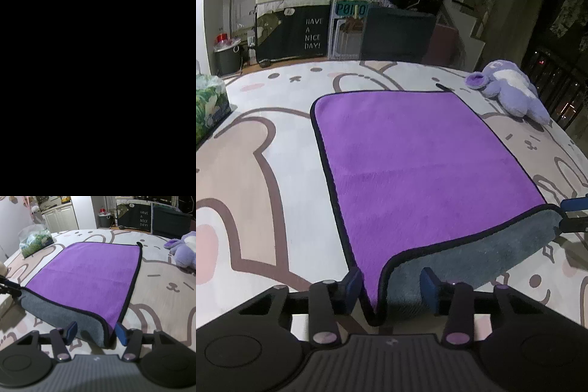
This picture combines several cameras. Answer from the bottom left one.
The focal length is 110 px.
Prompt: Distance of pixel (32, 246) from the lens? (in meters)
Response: Maybe 0.445m.

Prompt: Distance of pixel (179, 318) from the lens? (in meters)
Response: Maybe 0.175m.

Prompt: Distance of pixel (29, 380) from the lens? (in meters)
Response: Maybe 0.031m.

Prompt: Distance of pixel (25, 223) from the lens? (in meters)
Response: Maybe 0.806m.

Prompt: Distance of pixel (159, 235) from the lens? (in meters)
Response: Maybe 0.868m.

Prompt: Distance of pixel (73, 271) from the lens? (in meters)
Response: Maybe 0.305m.

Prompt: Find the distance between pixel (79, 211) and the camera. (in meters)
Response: 1.761m.

